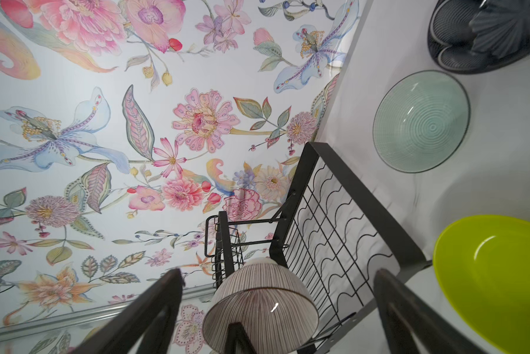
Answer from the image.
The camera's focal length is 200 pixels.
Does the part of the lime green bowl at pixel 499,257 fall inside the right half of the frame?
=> yes
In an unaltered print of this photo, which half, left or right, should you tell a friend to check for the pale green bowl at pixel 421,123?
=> right
